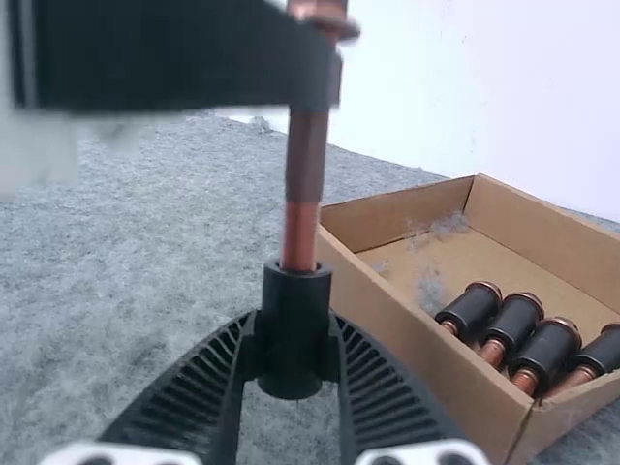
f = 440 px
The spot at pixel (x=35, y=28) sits 4.6 cm from the camera.
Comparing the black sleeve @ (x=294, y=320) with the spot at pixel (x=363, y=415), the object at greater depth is the black sleeve @ (x=294, y=320).
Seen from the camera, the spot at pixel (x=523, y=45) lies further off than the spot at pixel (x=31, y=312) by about 14.8 cm.
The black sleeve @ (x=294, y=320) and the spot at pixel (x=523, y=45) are 35.7 cm apart.
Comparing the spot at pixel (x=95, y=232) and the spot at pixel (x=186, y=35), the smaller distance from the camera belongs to the spot at pixel (x=186, y=35).
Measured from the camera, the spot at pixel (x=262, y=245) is 29.8 cm away.
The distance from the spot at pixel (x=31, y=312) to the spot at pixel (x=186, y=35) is 21.2 cm.
